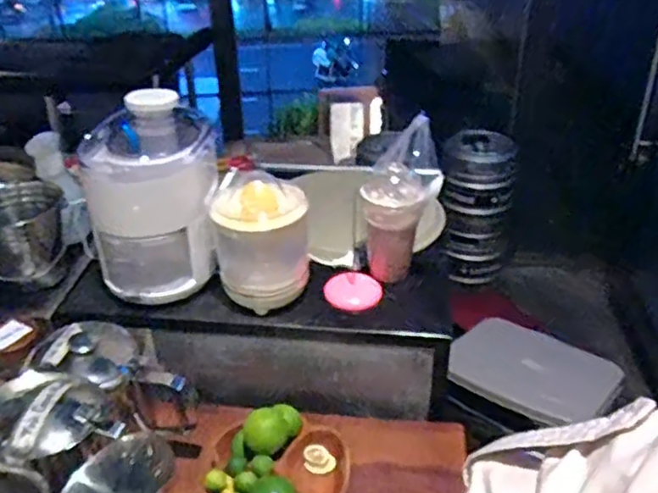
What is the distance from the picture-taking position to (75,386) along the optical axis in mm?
735

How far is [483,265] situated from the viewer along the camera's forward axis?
208.2 centimetres

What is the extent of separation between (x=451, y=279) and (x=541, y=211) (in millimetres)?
356

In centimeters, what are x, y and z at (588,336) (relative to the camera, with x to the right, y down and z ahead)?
(86.2, 29.9, 211.8)

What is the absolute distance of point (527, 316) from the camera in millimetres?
2120

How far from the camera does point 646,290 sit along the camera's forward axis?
203.3cm

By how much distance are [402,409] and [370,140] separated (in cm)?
120.6

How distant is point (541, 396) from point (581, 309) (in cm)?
103.2

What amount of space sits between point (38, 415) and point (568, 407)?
0.884m

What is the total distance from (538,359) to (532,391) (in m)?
0.117

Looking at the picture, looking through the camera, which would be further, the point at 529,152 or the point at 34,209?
the point at 529,152

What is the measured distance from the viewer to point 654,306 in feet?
6.730

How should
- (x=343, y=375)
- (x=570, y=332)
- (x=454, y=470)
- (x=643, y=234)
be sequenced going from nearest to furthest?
1. (x=454, y=470)
2. (x=343, y=375)
3. (x=643, y=234)
4. (x=570, y=332)

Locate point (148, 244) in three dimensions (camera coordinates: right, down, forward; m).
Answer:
(-0.255, -0.003, 0.905)

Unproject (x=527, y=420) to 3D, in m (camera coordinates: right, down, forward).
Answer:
(0.374, 0.327, 1.200)

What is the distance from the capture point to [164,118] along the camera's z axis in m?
0.937

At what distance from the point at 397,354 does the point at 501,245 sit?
4.035 ft

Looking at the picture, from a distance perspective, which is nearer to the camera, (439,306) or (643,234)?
(439,306)

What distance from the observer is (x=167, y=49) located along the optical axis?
2025 millimetres

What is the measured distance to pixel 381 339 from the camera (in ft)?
2.970

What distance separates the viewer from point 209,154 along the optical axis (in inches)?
36.17

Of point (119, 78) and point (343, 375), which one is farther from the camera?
point (119, 78)

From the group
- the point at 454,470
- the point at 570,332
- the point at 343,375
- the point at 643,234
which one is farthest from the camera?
the point at 570,332
